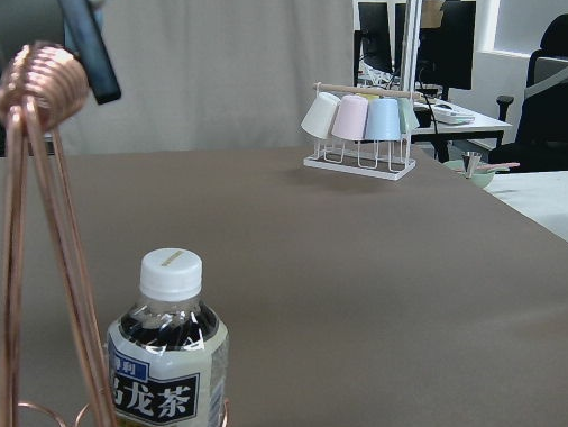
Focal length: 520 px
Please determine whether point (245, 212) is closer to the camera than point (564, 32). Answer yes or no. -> yes
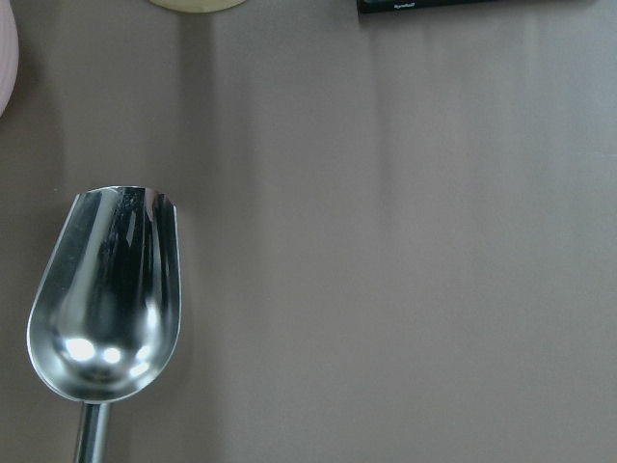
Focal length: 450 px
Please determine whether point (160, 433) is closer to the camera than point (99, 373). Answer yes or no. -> no
